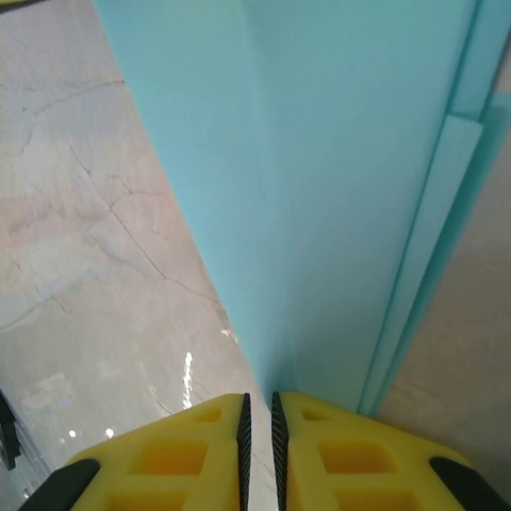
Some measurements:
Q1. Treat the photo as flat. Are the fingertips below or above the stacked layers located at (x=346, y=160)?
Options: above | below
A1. below

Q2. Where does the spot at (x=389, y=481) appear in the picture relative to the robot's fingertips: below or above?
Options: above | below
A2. below

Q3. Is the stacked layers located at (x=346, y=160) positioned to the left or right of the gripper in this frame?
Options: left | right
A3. right

